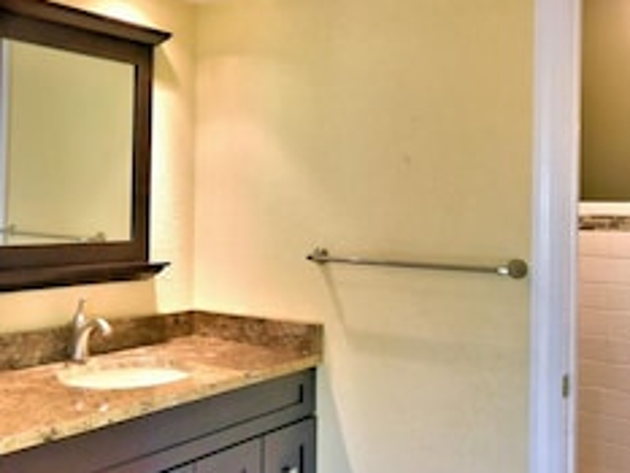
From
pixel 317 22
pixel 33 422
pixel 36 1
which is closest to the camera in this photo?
pixel 33 422

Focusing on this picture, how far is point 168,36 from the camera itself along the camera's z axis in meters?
2.50

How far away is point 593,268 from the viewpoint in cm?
324

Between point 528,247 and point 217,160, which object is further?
point 217,160

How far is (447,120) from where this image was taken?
88.4 inches

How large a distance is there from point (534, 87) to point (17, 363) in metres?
1.65

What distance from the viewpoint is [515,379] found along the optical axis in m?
2.17

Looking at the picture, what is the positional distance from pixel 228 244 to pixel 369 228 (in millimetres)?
551

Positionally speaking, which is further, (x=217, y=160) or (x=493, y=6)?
(x=217, y=160)

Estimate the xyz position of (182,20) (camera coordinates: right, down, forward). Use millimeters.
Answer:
(-488, -782, 2652)

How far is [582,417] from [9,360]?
7.68 ft

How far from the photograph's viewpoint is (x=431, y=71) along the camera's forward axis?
2266 millimetres

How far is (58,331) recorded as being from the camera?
2.25 m

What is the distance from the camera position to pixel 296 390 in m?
2.44

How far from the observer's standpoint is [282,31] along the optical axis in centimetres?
253

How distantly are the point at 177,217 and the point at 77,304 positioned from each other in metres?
0.51

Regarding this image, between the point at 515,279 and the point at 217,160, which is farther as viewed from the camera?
the point at 217,160

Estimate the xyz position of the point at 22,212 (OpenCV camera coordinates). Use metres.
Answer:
(-0.87, -0.07, 2.13)

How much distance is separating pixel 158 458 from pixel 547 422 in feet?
3.42

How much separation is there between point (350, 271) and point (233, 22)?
3.21 ft

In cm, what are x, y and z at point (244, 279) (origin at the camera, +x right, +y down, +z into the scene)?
(-26, 15, 264)

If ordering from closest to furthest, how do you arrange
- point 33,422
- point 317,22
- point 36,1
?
point 33,422
point 36,1
point 317,22

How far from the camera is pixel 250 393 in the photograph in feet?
7.40
